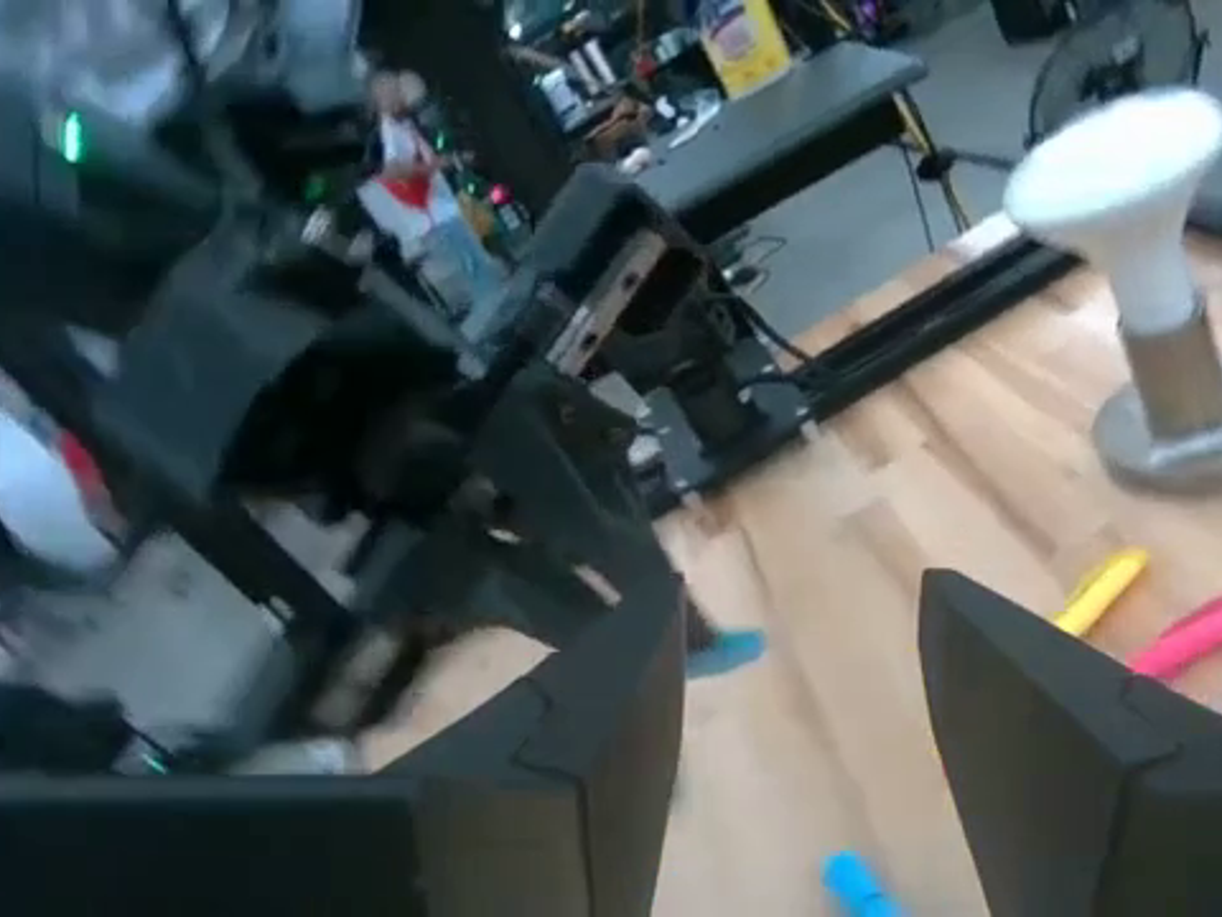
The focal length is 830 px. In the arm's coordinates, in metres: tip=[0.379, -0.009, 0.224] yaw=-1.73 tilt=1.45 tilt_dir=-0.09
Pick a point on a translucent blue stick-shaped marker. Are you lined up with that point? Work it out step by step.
Translucent blue stick-shaped marker: at (849, 877)
Going straight down, the gripper lands: below the picture
Gap right in the picture ≈ -0.079 m
Gap up in the picture ≈ 0.118 m
Picture right, in the arm's axes = (cos(yaw), sin(yaw)) = (cos(-1.73), sin(-1.73)) = (-0.159, -0.987)
Picture up, in the arm's axes = (-sin(yaw), cos(yaw)) = (0.987, -0.159)
Move = gap right × picture right + gap up × picture up = -0.079 × (-0.159, -0.987) + 0.118 × (0.987, -0.159) = (0.129, 0.059) m
New position = tip + move = (0.379, -0.009) + (0.129, 0.059) = (0.508, 0.050) m
Distance to move = √(0.129² + 0.059²) = 0.142 m
Lined up (within 0.02 m)? 0.142 ≥ 0.02, so no
